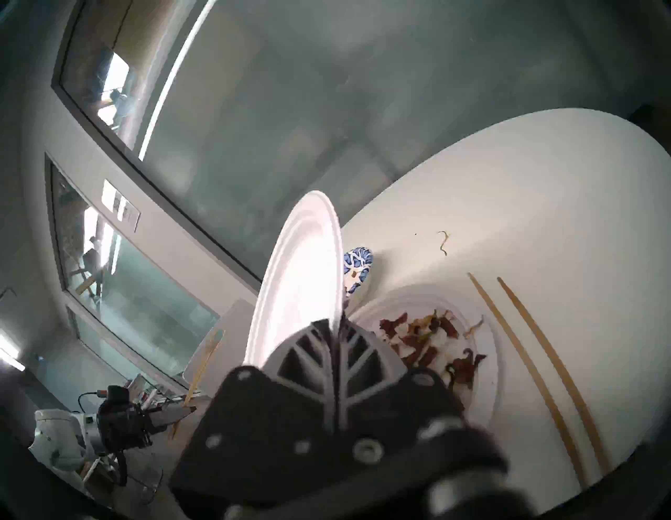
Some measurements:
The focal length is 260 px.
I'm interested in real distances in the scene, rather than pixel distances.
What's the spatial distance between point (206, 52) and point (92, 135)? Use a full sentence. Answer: The actual distance between point (206, 52) and point (92, 135) is close to 860 millimetres.
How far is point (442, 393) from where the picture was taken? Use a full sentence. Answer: In this image, the depth of point (442, 393) is roughly 67 millimetres.
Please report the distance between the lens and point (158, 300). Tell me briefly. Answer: Point (158, 300) sits 2027 millimetres from the camera.
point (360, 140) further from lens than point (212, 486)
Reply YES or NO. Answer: YES.
